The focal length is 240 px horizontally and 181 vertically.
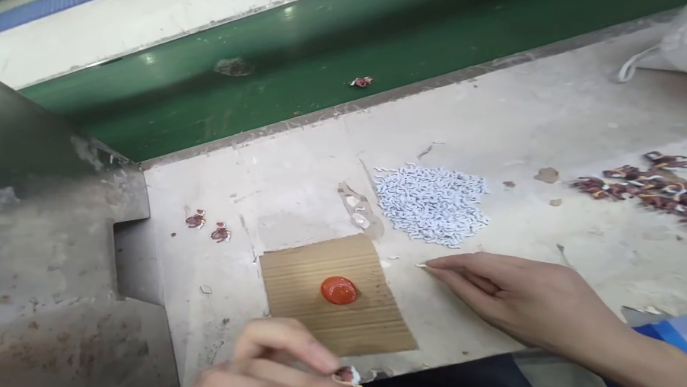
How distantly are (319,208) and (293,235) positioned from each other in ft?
0.194

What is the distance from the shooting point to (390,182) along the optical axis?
0.355 metres

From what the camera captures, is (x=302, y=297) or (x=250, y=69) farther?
(x=250, y=69)

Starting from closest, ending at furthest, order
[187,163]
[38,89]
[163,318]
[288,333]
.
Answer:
[288,333], [163,318], [187,163], [38,89]

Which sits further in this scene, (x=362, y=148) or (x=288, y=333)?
(x=362, y=148)

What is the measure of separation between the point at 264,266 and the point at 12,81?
90.2 cm

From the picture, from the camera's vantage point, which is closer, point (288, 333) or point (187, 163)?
point (288, 333)

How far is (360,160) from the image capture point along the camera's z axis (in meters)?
0.371

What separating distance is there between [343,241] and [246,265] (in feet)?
0.424

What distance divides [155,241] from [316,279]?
23.1cm

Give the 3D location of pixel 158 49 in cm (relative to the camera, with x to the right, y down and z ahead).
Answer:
(-40.8, -44.5, 46.5)

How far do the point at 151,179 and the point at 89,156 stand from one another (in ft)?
0.366

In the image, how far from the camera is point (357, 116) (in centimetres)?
40.6

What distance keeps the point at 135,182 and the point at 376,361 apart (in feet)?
1.358

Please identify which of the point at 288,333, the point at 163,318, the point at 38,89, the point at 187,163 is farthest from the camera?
the point at 38,89

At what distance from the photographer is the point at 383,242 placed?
0.323m

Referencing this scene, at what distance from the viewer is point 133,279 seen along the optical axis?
0.249 m

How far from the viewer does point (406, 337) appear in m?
0.277

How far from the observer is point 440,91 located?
442mm

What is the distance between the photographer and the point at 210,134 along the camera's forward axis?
36.6 cm

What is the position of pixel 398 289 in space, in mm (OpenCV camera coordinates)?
(58, 144, 302)

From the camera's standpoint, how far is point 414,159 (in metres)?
0.386

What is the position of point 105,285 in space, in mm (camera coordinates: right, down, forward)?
(-212, 114, 160)
